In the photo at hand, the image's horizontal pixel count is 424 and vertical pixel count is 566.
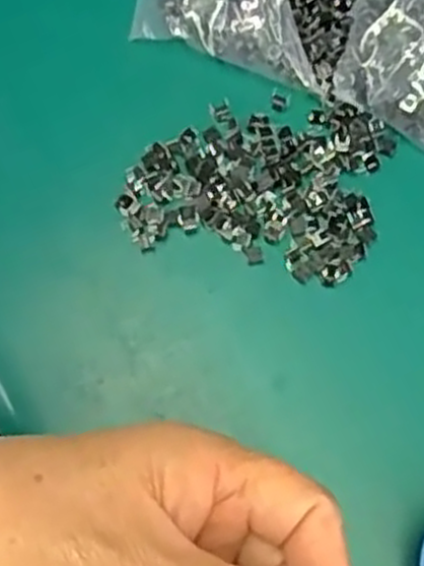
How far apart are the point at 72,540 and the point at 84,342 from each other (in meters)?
0.140

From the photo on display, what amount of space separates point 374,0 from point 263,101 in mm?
58

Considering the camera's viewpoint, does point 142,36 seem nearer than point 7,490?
No

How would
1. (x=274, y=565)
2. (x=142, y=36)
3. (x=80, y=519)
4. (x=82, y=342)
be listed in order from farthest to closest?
(x=142, y=36), (x=82, y=342), (x=274, y=565), (x=80, y=519)

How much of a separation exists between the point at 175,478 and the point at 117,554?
0.025 metres

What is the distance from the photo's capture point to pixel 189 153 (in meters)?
0.338

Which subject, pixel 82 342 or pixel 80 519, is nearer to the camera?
pixel 80 519

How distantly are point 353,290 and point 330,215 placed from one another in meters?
0.032

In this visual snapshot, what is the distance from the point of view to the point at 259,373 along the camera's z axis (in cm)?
31.1

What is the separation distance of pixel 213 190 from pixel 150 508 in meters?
0.167

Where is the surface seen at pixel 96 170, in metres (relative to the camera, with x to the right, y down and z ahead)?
(-0.049, -0.047, 0.344)

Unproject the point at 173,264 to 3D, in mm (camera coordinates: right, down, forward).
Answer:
(-16, -7, 328)

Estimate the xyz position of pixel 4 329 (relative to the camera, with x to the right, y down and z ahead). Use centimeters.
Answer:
(-8.5, 1.9, 32.4)

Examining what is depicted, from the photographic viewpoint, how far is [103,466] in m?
0.198

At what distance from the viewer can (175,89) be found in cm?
34.9

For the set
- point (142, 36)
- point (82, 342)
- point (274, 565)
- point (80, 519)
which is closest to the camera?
point (80, 519)

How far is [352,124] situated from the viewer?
13.37 inches

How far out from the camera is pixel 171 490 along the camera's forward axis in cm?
20.0

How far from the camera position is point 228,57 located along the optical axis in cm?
35.1

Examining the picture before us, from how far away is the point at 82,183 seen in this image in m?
0.343

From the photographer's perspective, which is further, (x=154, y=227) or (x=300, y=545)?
(x=154, y=227)

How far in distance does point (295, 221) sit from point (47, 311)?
0.356 feet

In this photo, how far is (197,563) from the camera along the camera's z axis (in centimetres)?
19.0
